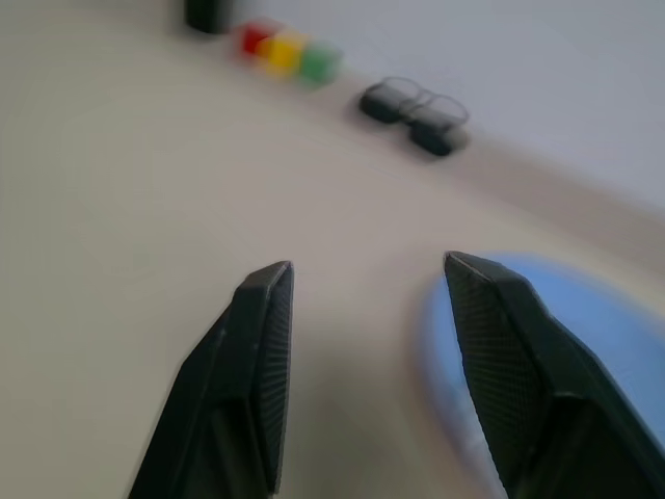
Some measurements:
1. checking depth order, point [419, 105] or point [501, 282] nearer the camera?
point [501, 282]
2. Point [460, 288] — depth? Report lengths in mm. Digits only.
93
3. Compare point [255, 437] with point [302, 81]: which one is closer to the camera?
point [255, 437]
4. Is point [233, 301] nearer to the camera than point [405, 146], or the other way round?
point [233, 301]
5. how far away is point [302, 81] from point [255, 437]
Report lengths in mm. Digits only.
550
